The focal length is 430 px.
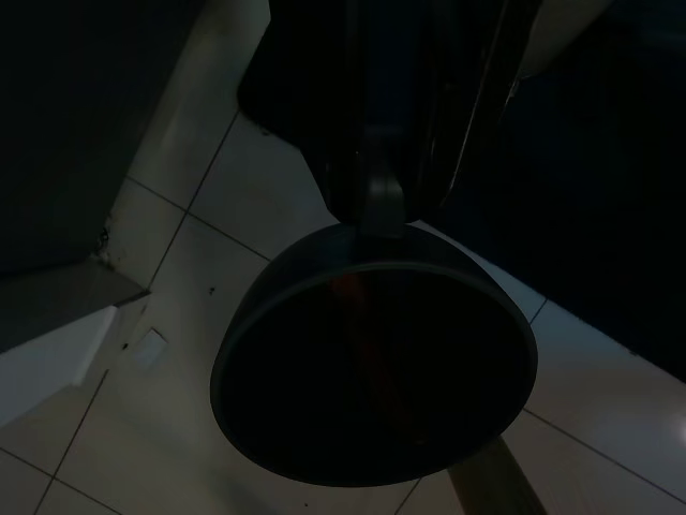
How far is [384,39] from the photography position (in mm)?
81

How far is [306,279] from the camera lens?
7.7 centimetres

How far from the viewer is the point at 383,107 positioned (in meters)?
0.084

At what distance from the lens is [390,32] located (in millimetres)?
80

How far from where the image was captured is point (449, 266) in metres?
0.083

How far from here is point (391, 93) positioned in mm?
84

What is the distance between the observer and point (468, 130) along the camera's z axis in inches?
3.04

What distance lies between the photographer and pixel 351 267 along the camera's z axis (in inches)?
2.95

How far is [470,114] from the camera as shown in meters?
0.076
